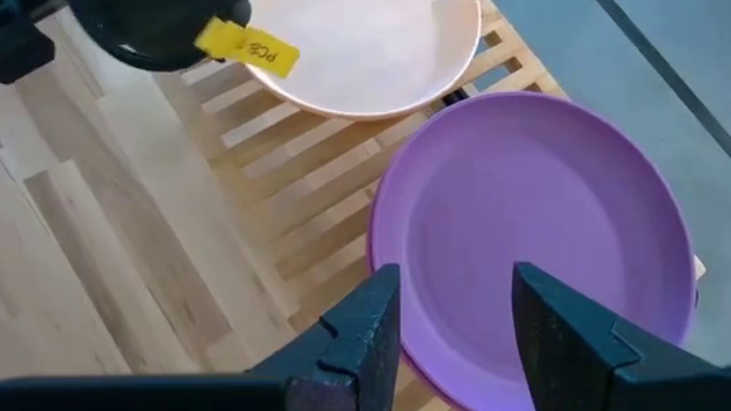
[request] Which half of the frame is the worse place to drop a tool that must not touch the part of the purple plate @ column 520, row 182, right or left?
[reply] right
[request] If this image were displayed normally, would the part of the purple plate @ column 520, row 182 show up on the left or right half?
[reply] right
